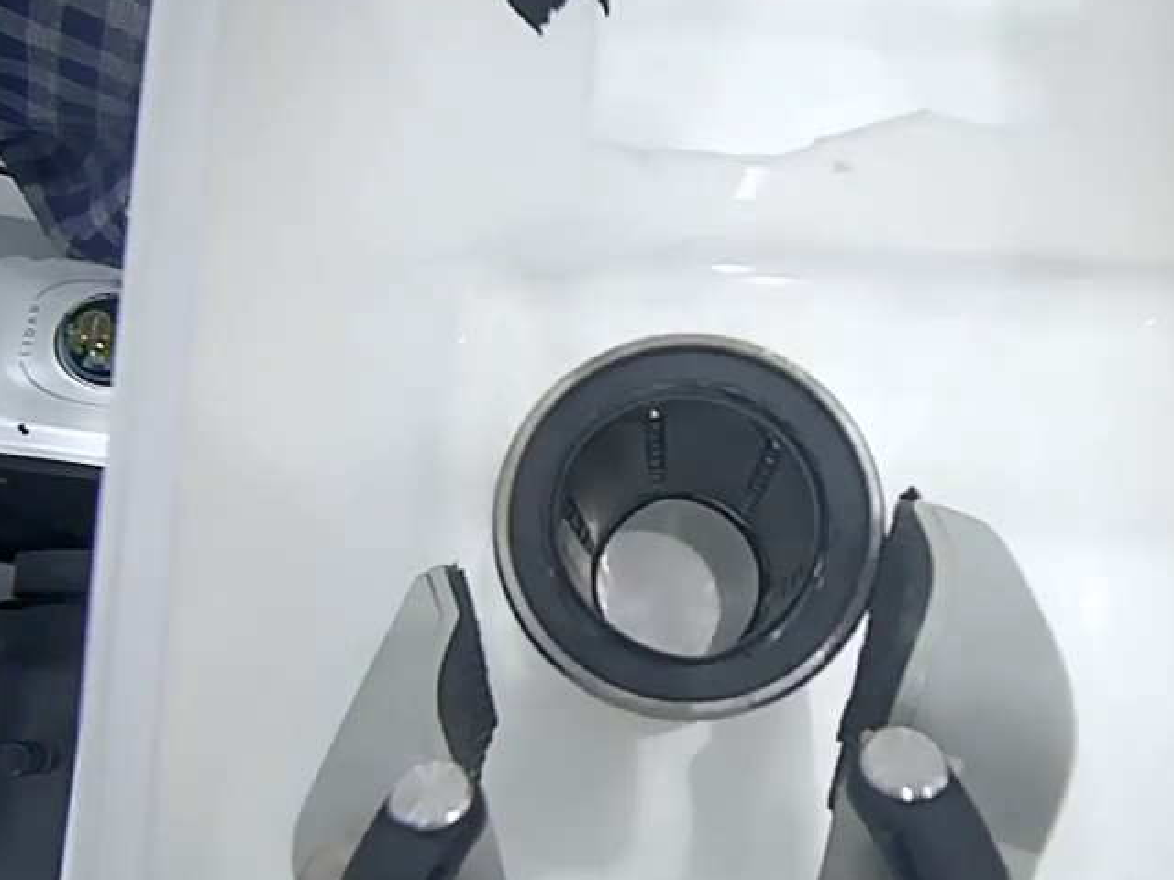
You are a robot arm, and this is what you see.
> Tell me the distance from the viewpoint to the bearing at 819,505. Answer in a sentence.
The bearing at 819,505 is at a depth of 11.4 cm.
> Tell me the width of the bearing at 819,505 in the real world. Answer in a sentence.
The width across the bearing at 819,505 works out to 4.9 cm.
